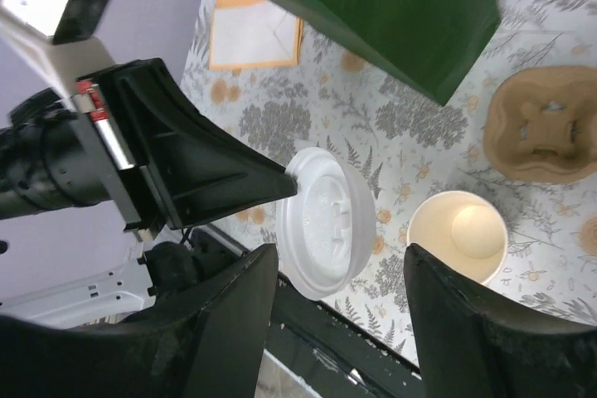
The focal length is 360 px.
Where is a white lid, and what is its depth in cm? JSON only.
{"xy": [326, 217], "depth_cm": 22.9}
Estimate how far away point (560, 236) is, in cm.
36.8
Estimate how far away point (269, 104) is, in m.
0.58
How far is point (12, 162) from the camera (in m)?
0.20
